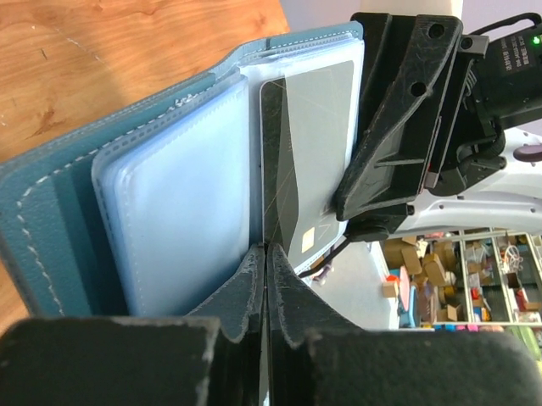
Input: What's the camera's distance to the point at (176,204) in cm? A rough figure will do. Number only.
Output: 9
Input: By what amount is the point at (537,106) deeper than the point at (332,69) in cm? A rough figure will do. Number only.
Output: 12
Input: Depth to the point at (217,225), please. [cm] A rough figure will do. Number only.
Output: 11
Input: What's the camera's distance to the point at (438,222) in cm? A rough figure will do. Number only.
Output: 45
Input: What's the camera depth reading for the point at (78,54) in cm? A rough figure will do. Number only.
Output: 26
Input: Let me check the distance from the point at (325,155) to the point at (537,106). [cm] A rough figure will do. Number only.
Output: 20
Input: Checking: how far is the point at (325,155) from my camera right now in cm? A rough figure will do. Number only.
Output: 15
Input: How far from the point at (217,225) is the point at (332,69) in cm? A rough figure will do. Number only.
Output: 7
